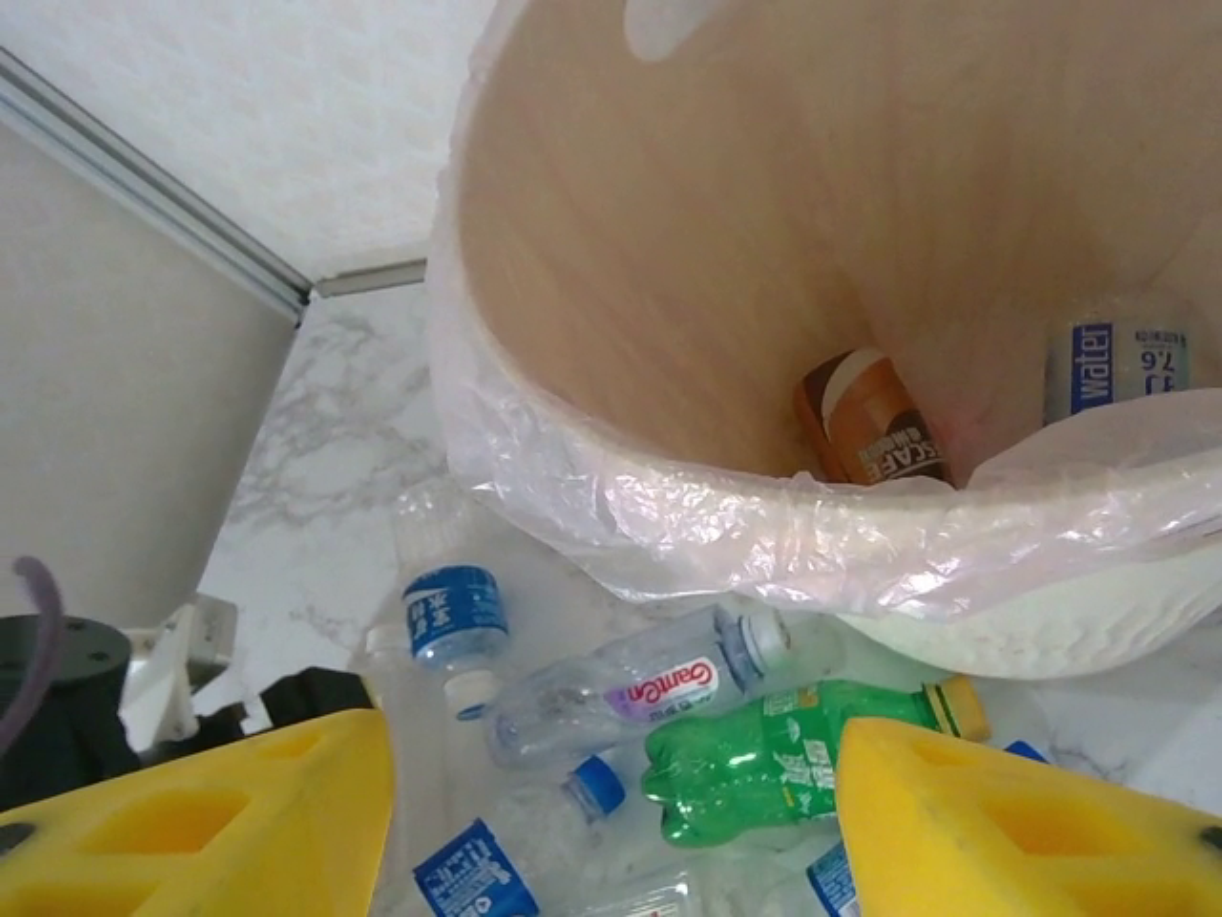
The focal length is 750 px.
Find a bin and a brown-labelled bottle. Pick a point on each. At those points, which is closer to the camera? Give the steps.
Bin: pixel (764, 190), depth: about 34.1 cm
Brown-labelled bottle: pixel (871, 421), depth: about 38.4 cm
Comparison: 34.1 < 38.4
Closer to the camera: bin
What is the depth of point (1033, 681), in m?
0.358
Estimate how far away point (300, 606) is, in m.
0.622
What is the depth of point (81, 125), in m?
0.657
